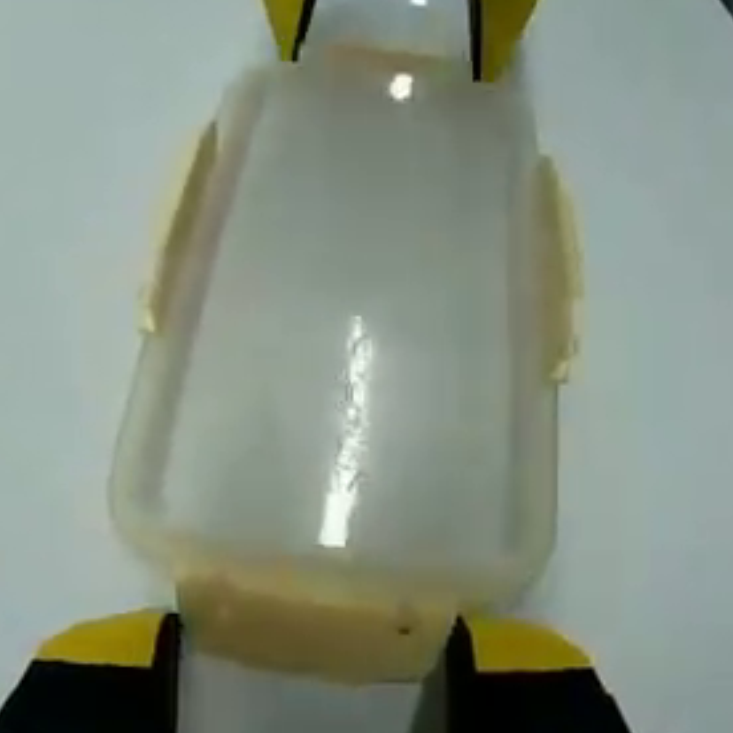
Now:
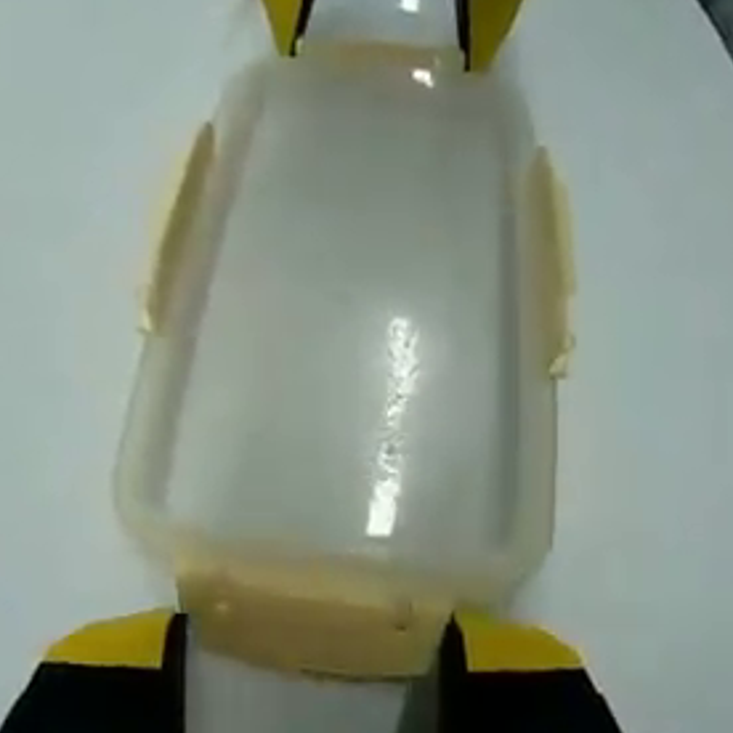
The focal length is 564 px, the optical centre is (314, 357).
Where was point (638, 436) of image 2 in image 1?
[659, 438]
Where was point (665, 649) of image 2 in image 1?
[683, 654]
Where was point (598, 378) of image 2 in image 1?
[620, 379]
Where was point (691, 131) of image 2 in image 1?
[711, 133]
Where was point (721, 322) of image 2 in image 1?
out of view
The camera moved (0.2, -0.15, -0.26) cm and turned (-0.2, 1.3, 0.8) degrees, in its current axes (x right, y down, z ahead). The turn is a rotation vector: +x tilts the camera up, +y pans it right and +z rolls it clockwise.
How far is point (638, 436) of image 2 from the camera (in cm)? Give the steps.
Same point in image 1: (659, 438)
Lens distortion: too large to triangulate
Depth by eye ≈ 14.9 cm
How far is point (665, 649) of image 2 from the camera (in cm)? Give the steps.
Same point in image 1: (683, 654)
Lens distortion: too large to triangulate
Depth by eye ≈ 12.4 cm
